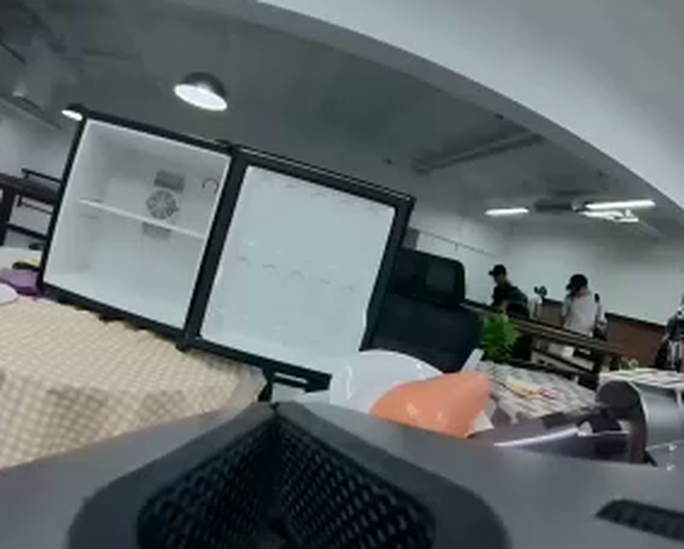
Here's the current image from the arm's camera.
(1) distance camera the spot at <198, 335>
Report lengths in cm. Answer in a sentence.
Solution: The distance between the lens and the spot at <198, 335> is 69.0 cm.
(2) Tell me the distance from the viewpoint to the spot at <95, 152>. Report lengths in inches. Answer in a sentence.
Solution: The spot at <95, 152> has a depth from the camera of 27.2 in.
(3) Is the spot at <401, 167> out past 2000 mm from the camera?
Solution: Yes.
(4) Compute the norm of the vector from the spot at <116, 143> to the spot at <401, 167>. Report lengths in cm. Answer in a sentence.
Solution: The Euclidean distance from the spot at <116, 143> to the spot at <401, 167> measures 385.8 cm.
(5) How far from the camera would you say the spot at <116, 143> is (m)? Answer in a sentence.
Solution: The camera sees the spot at <116, 143> at a depth of 0.752 m.
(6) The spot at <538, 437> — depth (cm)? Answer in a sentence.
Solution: From where the picture was taken, the spot at <538, 437> is about 21.2 cm away.
